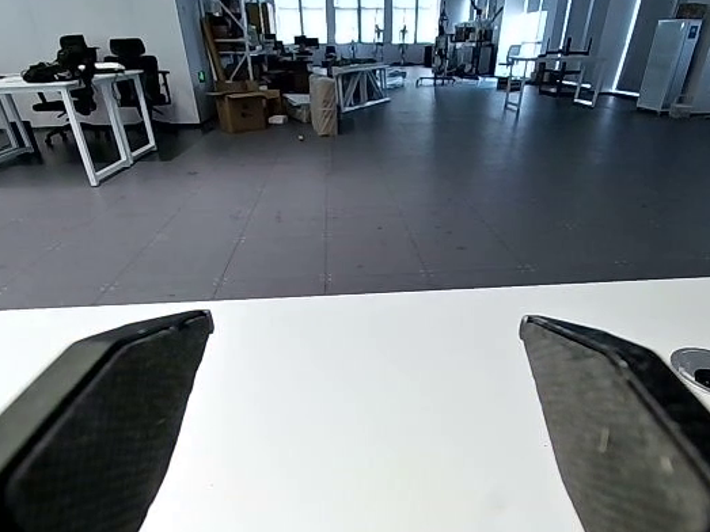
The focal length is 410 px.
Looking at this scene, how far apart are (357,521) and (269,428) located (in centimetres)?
8.7

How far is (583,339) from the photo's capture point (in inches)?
2.79

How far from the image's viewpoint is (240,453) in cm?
24.8

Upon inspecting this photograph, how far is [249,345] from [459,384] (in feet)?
0.572

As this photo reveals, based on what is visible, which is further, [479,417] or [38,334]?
[38,334]

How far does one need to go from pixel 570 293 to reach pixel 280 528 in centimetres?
33.6

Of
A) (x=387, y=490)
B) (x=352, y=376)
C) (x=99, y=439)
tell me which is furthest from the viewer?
(x=352, y=376)

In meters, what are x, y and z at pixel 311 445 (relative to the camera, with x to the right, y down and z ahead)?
(-0.027, 0.113, 0.250)

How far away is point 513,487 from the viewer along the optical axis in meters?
0.218

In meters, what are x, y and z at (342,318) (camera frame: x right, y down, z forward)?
(-0.011, 0.048, 0.373)

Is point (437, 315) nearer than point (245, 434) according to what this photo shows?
No

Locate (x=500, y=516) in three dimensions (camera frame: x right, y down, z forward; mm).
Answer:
(77, 134, 204)

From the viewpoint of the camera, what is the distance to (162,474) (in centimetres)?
7.6

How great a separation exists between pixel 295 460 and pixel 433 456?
0.276 ft

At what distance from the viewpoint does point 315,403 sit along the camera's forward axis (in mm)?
281

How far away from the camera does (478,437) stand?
249 millimetres

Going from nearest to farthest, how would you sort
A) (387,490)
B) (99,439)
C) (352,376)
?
(99,439) → (387,490) → (352,376)

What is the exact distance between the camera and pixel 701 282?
40.7cm

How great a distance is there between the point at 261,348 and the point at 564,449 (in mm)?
292

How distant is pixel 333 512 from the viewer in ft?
0.692

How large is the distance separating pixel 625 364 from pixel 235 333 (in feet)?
1.093

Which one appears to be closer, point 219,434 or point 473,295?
point 219,434

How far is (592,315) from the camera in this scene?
36.4 cm
